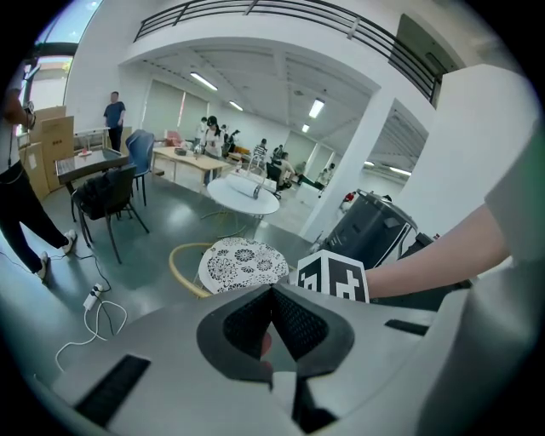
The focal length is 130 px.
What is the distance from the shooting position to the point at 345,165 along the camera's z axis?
141.3 cm

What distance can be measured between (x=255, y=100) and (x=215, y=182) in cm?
486.3

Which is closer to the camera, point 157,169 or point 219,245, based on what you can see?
point 219,245

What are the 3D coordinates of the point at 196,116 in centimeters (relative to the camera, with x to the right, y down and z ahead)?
(-316.9, -435.1, 410.3)

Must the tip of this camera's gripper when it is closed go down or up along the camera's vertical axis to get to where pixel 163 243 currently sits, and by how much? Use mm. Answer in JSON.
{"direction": "down", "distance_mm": 177}

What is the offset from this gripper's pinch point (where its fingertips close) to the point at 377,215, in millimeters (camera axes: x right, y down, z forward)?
(877, -89, 789)

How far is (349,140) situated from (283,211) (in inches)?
132.90

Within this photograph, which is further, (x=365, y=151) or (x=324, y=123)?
(x=324, y=123)

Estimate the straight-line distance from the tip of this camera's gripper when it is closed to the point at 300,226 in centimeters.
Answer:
282.5

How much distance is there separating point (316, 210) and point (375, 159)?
4271mm

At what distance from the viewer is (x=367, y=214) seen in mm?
996

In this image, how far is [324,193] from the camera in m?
1.770

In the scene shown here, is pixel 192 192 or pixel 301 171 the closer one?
pixel 192 192

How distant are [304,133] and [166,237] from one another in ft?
19.362

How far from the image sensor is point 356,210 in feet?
3.771

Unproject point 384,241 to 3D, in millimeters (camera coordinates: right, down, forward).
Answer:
(993, 195, 913)

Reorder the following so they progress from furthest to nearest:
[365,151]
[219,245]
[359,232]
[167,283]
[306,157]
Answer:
[306,157]
[365,151]
[359,232]
[167,283]
[219,245]

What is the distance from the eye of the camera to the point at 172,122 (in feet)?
10.918

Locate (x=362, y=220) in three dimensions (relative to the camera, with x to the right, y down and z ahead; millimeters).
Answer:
(828, 16, 1035)

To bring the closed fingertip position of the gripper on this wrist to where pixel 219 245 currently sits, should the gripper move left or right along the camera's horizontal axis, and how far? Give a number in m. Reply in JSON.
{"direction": "left", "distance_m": 0.279}

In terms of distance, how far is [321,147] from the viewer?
492.9 cm

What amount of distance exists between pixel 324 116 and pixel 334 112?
502 mm

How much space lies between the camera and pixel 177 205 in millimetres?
1491

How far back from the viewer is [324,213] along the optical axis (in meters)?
1.737

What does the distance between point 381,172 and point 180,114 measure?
802.9cm

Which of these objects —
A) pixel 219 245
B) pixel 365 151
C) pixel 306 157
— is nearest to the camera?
pixel 219 245

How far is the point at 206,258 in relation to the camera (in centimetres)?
54.6
